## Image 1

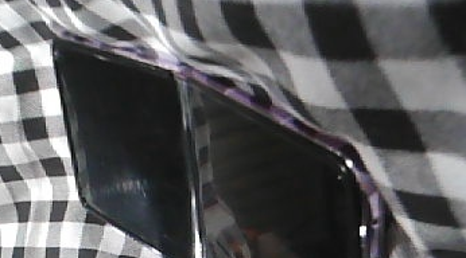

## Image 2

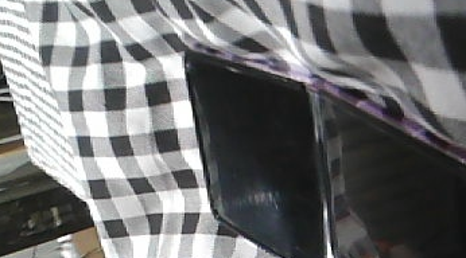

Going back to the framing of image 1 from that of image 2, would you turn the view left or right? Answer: right
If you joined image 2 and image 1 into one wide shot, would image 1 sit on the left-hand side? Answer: no
